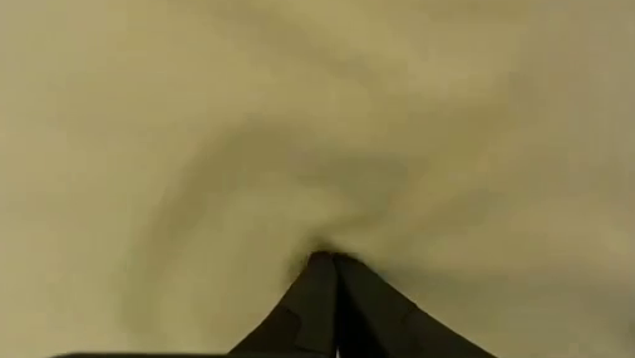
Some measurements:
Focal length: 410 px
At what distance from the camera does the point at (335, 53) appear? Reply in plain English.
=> The distance between the lens and the point at (335, 53) is 9.1cm.
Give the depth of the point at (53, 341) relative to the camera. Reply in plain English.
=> The point at (53, 341) is at a depth of 11.2cm.
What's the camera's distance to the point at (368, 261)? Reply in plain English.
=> In camera coordinates, the point at (368, 261) has a depth of 9.8cm.
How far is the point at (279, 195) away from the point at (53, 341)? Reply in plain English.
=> Measured in 3D, the distance from the point at (279, 195) to the point at (53, 341) is 8.2cm.
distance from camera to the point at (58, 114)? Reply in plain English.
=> The point at (58, 114) is at a depth of 10.1cm.
